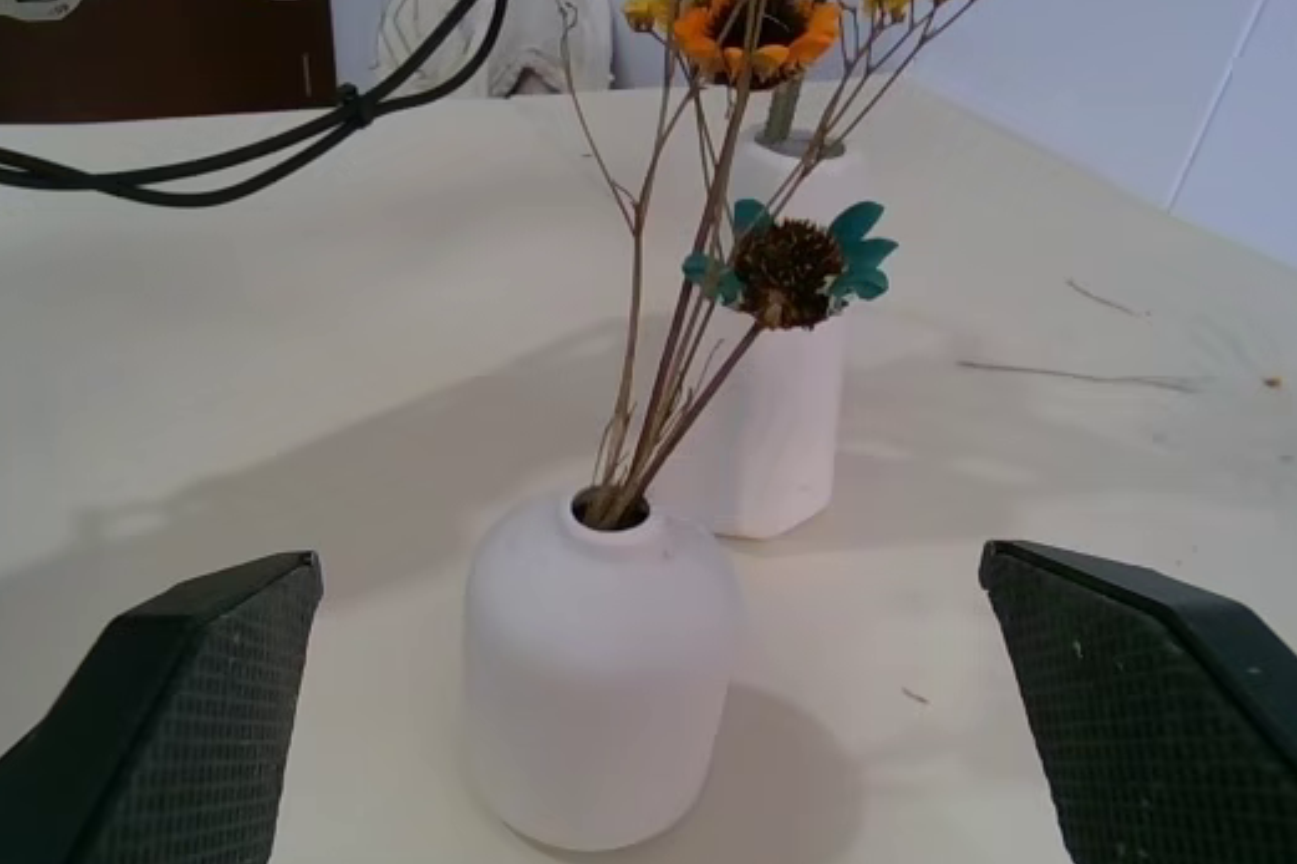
**gripper aperture needed for the round vase @ (598, 633)?
A: 2.6 in
B: 1.0 in
C: 1.6 in
D: 0.6 in**
A

**what depth is the round vase @ (598, 633) at
A: 2.0 in
B: 8.9 in
C: 4.2 in
D: 19.0 in**
B

